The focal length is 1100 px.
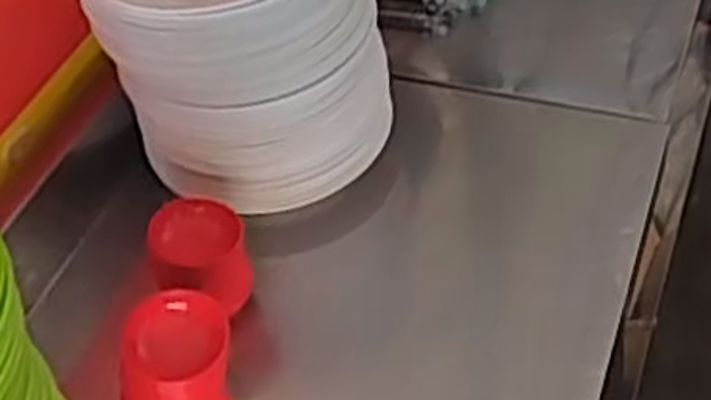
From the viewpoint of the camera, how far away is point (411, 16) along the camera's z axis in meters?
1.183

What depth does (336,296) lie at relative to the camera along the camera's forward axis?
1.014 metres

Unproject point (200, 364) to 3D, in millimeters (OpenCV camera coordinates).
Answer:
(-102, 108, 748)

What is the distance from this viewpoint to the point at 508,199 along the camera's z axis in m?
1.068

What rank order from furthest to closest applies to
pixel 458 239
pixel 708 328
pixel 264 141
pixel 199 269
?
pixel 708 328
pixel 458 239
pixel 264 141
pixel 199 269

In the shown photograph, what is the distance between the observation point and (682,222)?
1.893 meters

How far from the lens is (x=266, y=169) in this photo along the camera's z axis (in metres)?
0.955

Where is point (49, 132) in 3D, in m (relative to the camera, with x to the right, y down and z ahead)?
(-0.274, -0.062, 1.006)

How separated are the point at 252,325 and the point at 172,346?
23.0 cm

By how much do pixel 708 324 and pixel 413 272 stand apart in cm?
102.2

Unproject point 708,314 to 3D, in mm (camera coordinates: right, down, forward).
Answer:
(608, 198, 1881)

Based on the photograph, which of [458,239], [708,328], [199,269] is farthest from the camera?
[708,328]

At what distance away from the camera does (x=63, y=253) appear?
102.9cm

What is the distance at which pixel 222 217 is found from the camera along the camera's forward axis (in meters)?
0.892

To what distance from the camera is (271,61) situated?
884 mm

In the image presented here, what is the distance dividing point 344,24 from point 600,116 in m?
0.301

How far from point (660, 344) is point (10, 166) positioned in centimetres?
122.6

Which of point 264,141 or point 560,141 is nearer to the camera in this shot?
point 264,141

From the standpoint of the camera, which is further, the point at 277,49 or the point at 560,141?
the point at 560,141

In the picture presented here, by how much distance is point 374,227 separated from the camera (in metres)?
1.034

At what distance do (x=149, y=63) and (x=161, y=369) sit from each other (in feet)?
0.852

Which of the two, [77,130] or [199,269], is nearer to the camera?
[199,269]

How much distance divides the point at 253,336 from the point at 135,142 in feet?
0.726
